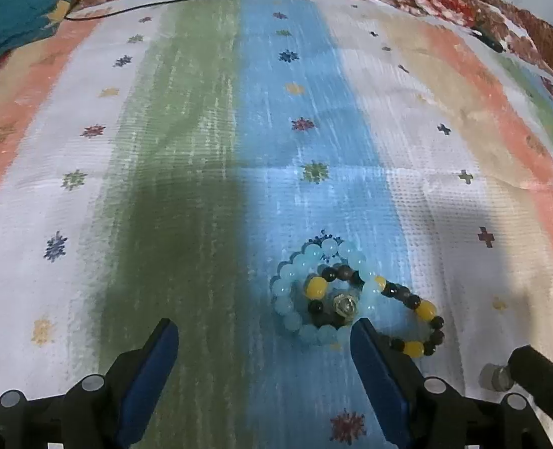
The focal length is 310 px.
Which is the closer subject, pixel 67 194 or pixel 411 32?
pixel 67 194

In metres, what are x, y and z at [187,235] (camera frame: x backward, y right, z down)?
(-0.194, -0.057, 0.007)

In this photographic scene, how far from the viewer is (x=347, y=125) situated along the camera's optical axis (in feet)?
0.85

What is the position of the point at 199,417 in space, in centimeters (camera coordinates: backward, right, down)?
(-13.8, -4.1, 10.4)

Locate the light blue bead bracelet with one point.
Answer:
(299,303)

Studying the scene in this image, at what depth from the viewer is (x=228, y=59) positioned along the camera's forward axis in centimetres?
29.8

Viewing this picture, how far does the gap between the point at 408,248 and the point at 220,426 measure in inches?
6.59

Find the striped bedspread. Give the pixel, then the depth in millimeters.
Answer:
(178, 228), 195 millimeters

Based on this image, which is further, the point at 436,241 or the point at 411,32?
the point at 411,32

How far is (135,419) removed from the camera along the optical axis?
6.6 cm

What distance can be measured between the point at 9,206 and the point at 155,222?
143 mm

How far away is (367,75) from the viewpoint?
1.008 feet

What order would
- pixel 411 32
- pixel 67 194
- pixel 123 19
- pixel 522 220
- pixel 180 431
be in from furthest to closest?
pixel 411 32 → pixel 123 19 → pixel 522 220 → pixel 67 194 → pixel 180 431

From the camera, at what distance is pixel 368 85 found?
29.6 centimetres

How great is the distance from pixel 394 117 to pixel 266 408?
0.27 m

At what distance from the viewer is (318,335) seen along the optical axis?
0.555 feet

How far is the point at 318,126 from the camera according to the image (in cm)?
25.6

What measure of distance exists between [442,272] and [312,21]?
0.37 meters

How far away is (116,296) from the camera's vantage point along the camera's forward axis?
16.5cm
